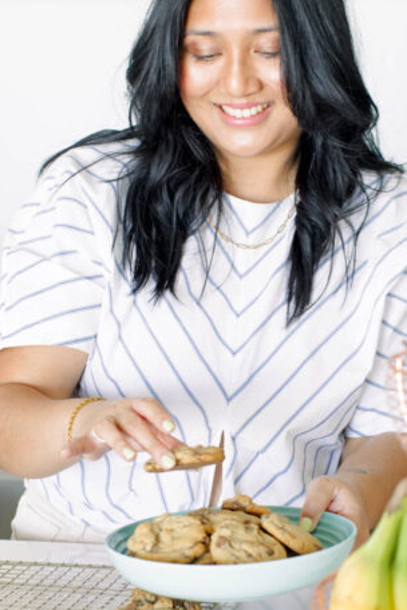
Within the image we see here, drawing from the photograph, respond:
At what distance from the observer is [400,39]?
2951 mm

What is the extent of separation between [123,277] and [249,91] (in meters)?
0.28

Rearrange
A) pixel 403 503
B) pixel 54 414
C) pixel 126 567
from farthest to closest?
pixel 54 414, pixel 126 567, pixel 403 503

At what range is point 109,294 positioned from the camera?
1.75 meters

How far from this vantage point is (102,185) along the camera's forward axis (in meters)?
1.79

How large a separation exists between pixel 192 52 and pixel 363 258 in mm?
329

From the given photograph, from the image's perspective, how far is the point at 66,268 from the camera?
1.74 m

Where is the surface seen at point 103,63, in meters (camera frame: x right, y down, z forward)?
(-0.21, -0.52, 3.06)

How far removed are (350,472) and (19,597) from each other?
1.41ft

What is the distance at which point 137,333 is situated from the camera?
5.74 feet

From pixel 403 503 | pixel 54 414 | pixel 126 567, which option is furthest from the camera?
pixel 54 414

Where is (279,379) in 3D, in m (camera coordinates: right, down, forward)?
(0.09, 0.09, 1.74)

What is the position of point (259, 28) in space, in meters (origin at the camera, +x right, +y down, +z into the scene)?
(0.07, -0.32, 1.66)

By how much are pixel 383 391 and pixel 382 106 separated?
136cm

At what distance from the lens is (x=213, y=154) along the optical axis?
1808 mm

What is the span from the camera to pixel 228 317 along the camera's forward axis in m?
1.76

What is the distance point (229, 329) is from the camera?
1.76m

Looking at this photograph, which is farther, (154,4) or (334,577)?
(154,4)

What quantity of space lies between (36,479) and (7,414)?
156mm

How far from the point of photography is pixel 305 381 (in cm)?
174

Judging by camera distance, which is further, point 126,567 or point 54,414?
point 54,414

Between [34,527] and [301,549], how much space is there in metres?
0.68

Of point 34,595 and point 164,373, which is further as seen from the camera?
point 164,373
